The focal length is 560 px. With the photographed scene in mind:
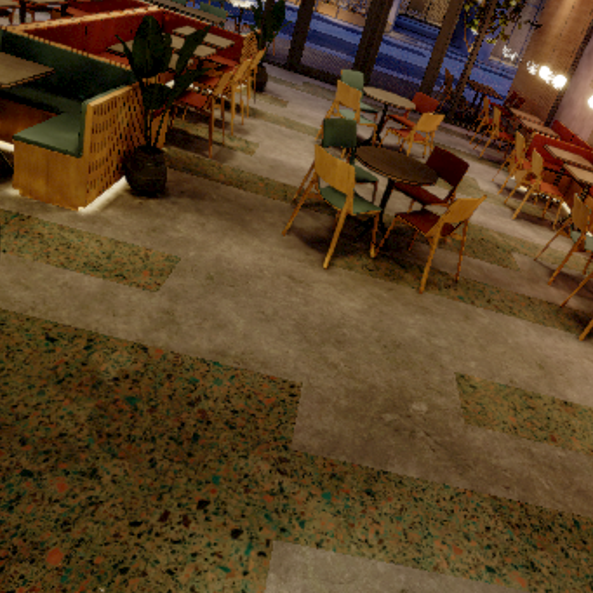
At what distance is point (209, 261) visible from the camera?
4135 mm

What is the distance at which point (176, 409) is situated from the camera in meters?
2.90

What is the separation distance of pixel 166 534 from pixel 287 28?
19788 mm

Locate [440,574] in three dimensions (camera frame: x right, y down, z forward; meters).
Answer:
(0.64, 1.20, 2.42)

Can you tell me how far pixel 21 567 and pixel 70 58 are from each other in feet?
13.3

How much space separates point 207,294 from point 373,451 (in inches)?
60.3

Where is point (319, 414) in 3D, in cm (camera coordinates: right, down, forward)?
(14, 63, 308)

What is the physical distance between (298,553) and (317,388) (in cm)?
103

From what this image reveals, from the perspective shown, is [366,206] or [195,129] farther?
[195,129]

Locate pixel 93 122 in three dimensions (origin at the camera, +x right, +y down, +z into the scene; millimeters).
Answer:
(-1341, -1191, 3962)

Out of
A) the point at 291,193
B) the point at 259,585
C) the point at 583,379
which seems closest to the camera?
the point at 259,585

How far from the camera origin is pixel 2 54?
14.3ft

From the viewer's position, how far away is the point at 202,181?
17.4 ft

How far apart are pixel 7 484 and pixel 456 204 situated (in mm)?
3267

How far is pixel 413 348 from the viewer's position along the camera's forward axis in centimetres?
381

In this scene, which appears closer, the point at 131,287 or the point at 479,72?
the point at 131,287

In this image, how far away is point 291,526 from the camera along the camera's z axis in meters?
2.48

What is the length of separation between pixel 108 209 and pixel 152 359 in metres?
1.72

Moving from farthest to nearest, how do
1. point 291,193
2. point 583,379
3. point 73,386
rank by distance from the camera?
point 291,193, point 583,379, point 73,386

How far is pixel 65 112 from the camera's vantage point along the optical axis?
465 centimetres

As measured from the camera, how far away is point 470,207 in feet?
14.1

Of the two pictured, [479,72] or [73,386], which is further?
[479,72]

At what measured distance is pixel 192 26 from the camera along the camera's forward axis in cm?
794
